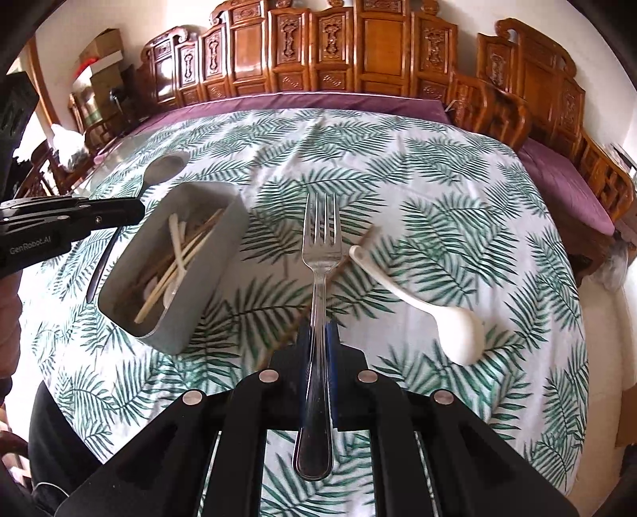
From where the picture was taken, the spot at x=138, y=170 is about 18.3 inches away.
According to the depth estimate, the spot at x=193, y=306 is 8.6 inches from the camera.
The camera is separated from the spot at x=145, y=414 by 6.8 inches.
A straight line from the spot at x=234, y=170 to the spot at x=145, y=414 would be 15.2 inches long.
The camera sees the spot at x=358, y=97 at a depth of 34.3 inches.
